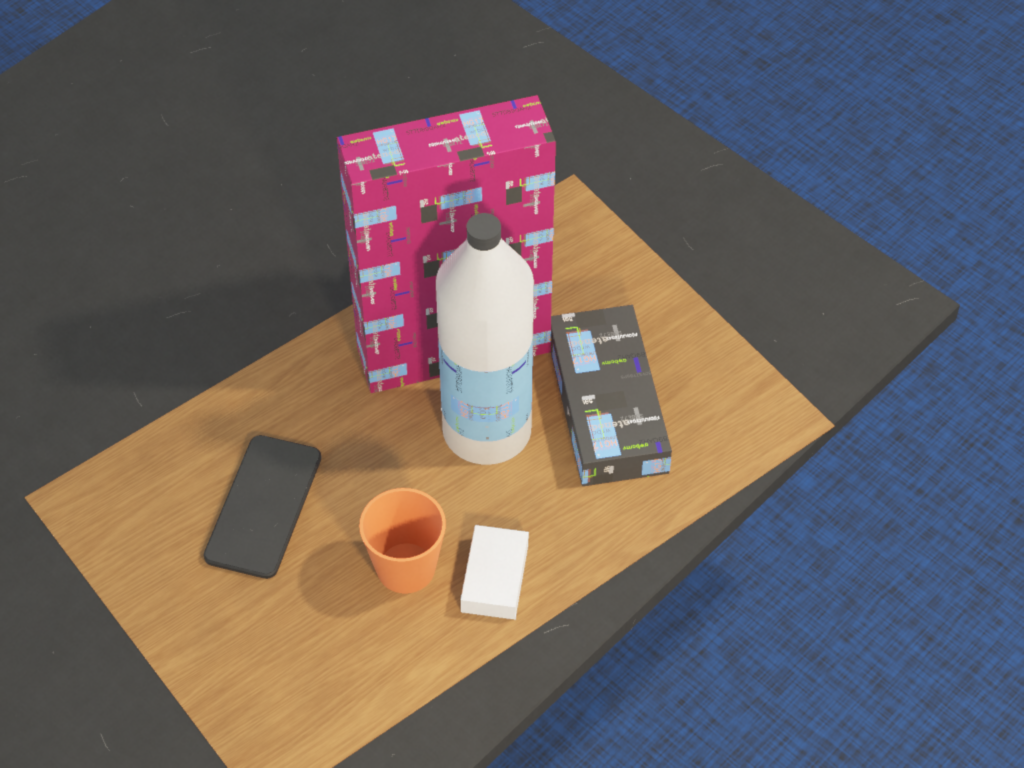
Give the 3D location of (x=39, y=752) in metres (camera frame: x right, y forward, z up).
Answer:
(-0.423, 1.919, -0.330)

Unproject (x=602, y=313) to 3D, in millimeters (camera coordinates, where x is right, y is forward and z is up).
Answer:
(91, 2153, 71)

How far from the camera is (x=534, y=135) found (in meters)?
1.920

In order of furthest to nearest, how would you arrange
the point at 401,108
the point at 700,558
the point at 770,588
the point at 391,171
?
the point at 770,588, the point at 401,108, the point at 700,558, the point at 391,171

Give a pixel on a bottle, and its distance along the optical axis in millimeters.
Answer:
[485,345], 1939 millimeters

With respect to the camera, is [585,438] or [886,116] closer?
[585,438]

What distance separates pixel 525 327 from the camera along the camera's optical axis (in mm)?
1951

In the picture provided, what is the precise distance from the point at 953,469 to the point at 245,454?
4.028ft

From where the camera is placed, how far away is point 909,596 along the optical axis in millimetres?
2843

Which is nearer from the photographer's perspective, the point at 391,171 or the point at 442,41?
the point at 391,171

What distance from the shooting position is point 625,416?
6.825ft

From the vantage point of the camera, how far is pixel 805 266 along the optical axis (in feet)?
7.361

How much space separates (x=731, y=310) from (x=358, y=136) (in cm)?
48.8

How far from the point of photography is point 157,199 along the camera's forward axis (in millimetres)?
2296

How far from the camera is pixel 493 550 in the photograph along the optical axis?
2.013 m

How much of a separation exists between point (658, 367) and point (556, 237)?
0.198 m

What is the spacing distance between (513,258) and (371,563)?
1.105 feet

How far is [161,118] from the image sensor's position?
2365 millimetres
